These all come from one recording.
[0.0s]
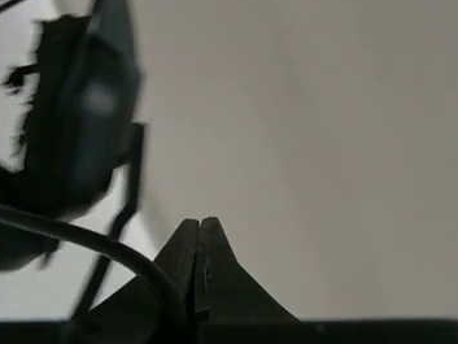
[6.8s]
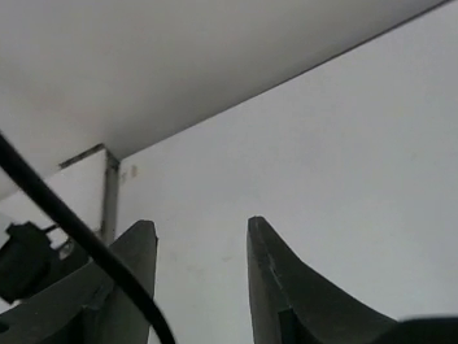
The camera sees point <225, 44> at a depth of 82 centimeters.
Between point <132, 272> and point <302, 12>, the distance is 76 centimeters.
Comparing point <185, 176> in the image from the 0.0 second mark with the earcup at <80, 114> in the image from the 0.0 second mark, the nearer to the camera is the earcup at <80, 114> in the image from the 0.0 second mark.
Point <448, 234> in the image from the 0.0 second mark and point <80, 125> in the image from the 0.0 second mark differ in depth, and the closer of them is point <80, 125> in the image from the 0.0 second mark.
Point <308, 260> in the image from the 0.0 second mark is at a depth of 62 centimeters.
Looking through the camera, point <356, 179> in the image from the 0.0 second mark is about 56 centimeters away.
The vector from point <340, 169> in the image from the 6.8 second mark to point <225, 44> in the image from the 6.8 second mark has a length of 32 centimeters.
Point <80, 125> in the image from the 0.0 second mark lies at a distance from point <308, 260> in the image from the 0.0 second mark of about 45 centimeters.
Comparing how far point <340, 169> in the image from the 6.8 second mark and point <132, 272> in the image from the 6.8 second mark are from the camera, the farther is point <340, 169> in the image from the 6.8 second mark.
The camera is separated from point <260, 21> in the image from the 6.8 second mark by 80 centimeters.
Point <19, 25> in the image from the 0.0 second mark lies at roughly 61 centimeters from the camera.
